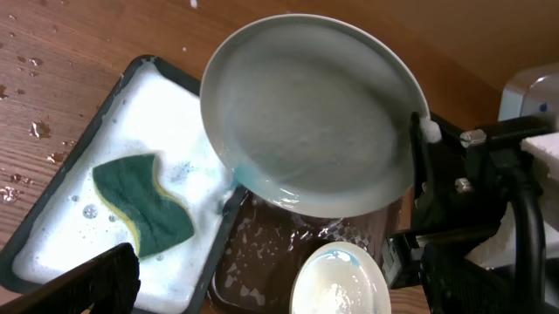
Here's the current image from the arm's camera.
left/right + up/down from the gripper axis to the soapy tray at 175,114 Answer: The in-plane displacement from the gripper axis to the soapy tray at 175,114 amounts to 5.2 inches to the left and 1.4 inches down.
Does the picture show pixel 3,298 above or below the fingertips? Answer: In the picture, pixel 3,298 is below the fingertips.
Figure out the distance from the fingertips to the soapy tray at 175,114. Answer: The soapy tray at 175,114 lies roughly 12.1 inches from the fingertips.
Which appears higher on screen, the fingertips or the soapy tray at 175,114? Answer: In the picture, the soapy tray at 175,114 appears higher than the fingertips.
